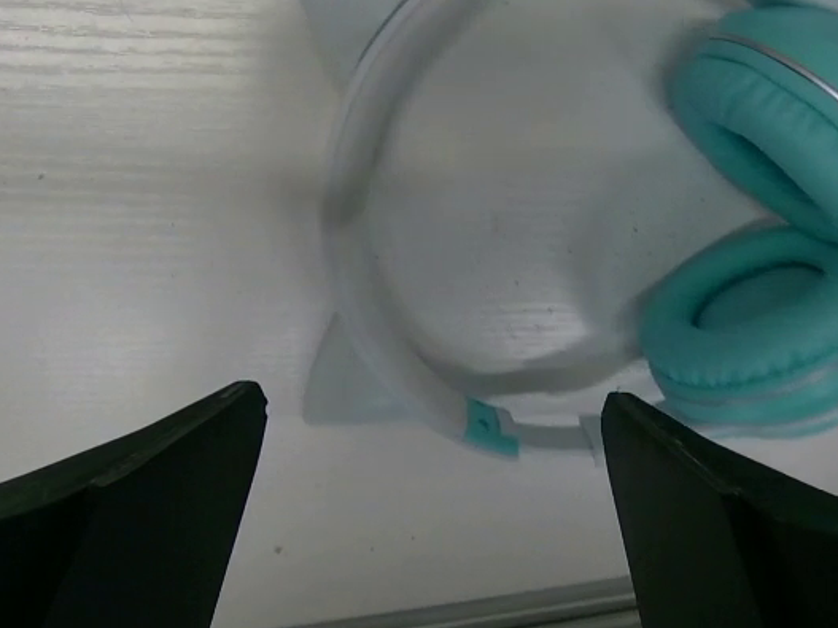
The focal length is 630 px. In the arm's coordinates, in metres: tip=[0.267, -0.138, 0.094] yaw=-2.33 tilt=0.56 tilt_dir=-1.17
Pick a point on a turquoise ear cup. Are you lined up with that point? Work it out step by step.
Turquoise ear cup: at (767, 333)
Where the gripper would land: (380, 291)
Error right in the image ~ 0.112 m
Error up in the image ~ -0.002 m
Image right, in the arm's axes = (cos(yaw), sin(yaw)) = (cos(-2.33), sin(-2.33)) = (-0.688, -0.725)
Image up, in the arm's axes = (-sin(yaw), cos(yaw)) = (0.725, -0.688)
Move = error right * image right + error up * image up = 0.112 * (-0.688, -0.725) + (-0.002) * (0.725, -0.688) = (-0.079, -0.080) m
New position = tip + move = (0.267, -0.138) + (-0.079, -0.080) = (0.188, -0.218) m
Distance to move = sqrt((-0.079)**2 + (-0.080)**2) = 0.112 m
Lined up (within 0.02 m)? 0.112 >= 0.02, so no
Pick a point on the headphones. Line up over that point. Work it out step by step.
Headphones: at (821, 97)
Where the gripper would land: (380, 291)
Error right in the image ~ 0.111 m
Error up in the image ~ 0.068 m
Image right, in the arm's axes = (cos(yaw), sin(yaw)) = (cos(-2.33), sin(-2.33)) = (-0.688, -0.725)
Image up, in the arm's axes = (-sin(yaw), cos(yaw)) = (0.725, -0.688)
Move = error right * image right + error up * image up = 0.111 * (-0.688, -0.725) + 0.068 * (0.725, -0.688) = (-0.027, -0.127) m
New position = tip + move = (0.267, -0.138) + (-0.027, -0.127) = (0.240, -0.265) m
Distance to move = sqrt((-0.027)**2 + (-0.127)**2) = 0.130 m
Lined up already (within 0.02 m)? 0.130 >= 0.02, so no
